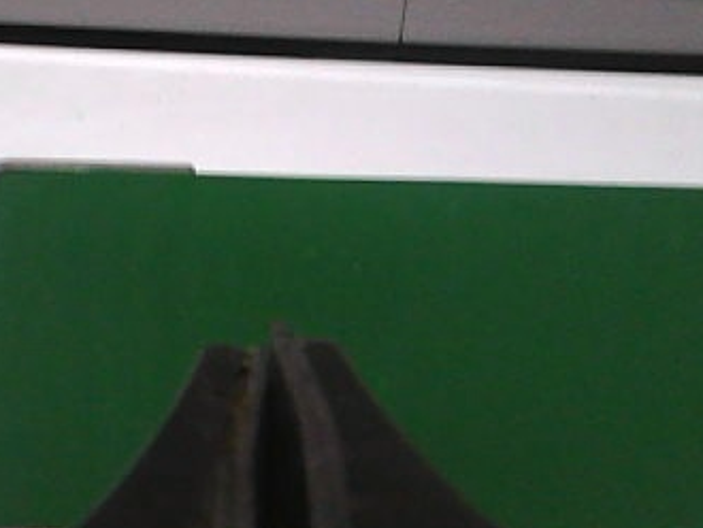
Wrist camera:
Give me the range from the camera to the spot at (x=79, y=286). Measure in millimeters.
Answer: 350 millimeters.
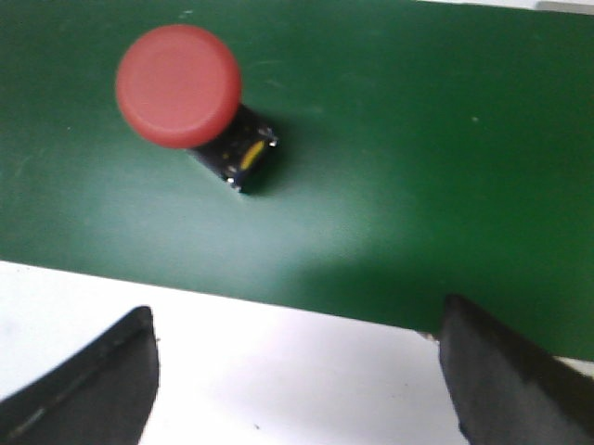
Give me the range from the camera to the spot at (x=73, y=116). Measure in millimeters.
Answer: 217 millimeters.
